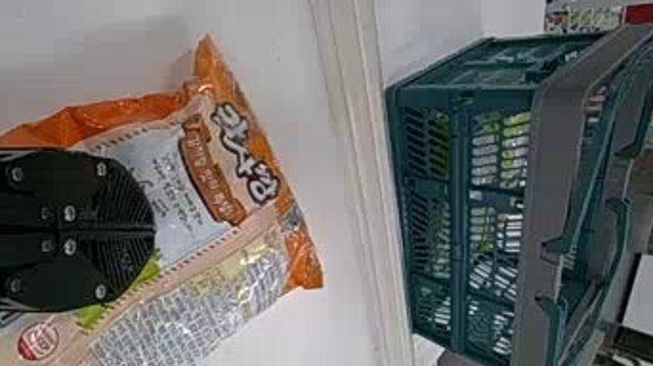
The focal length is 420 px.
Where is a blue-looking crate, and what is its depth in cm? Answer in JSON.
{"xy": [543, 145], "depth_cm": 28.9}
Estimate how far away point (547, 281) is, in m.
0.340
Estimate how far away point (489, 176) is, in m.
0.341
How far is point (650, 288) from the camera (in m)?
7.678
